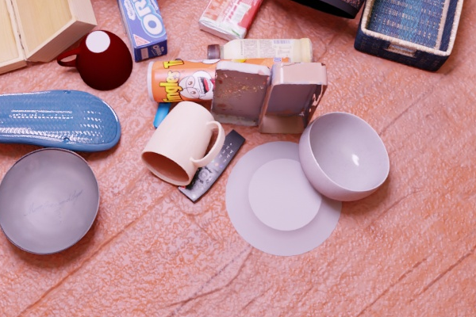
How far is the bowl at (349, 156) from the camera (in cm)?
106.4
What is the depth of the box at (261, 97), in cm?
102.5
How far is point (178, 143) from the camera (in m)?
1.020
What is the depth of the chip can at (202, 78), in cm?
109.0
